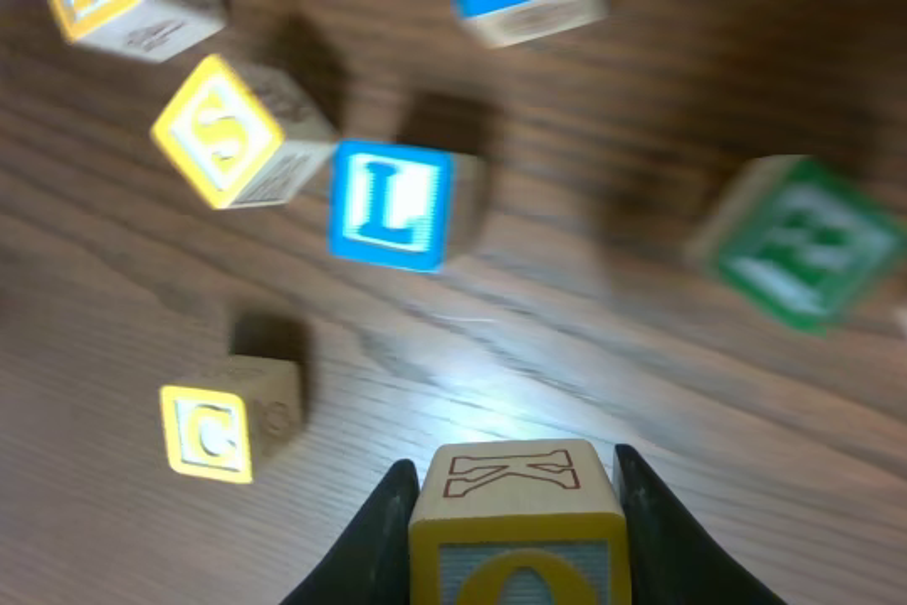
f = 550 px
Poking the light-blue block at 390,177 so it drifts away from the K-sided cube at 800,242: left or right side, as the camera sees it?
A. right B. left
A
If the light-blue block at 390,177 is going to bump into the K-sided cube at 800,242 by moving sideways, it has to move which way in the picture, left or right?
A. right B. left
A
